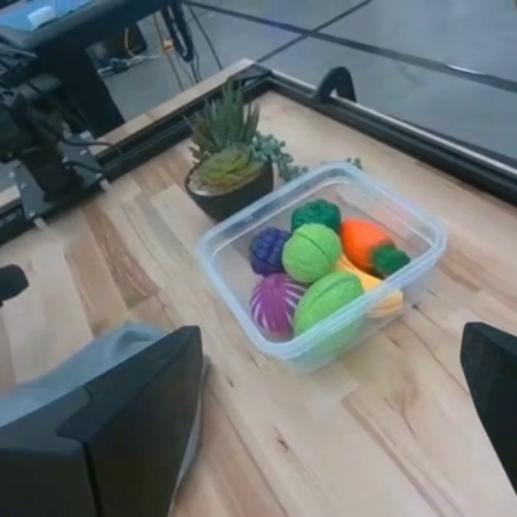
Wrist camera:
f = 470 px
<question>How much does the wrist need to advance for the fingertips to be even with the spiky green potted plant at (231, 178)?
Options: 39.3cm | 65.0cm | 14.3cm | 23.7cm</question>
<answer>39.3cm</answer>
<question>Robot, is the round green toy vegetable at (320, 213) under 10cm from your finger tips?
Options: Yes | No</question>
<answer>No</answer>
<question>The spiky green potted plant at (231, 178) sideways from the fingers: how far?
Options: left by 7.1cm | right by 7.1cm</question>
<answer>left by 7.1cm</answer>
